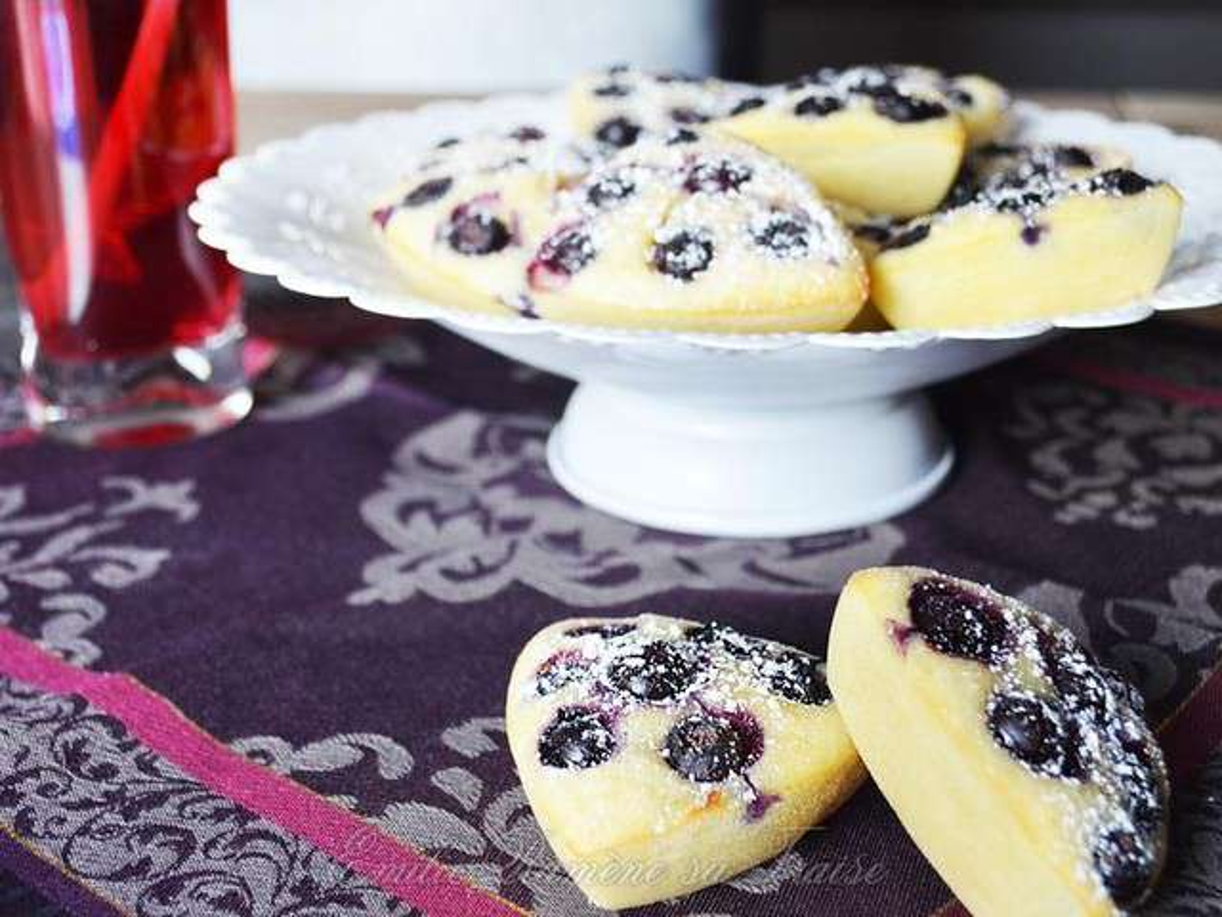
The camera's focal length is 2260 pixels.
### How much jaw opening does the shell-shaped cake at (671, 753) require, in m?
Something like 0.062 m.

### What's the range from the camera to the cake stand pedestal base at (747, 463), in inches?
I'd estimate 21.0 in.

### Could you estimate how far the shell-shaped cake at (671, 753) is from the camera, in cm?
That's 39.6 cm.

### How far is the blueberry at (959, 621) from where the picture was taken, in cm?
40.0 cm.

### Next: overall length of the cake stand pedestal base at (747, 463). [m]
Maybe 0.096 m.

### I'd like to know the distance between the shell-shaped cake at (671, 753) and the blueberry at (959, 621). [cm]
Roughly 5.6 cm in a straight line.

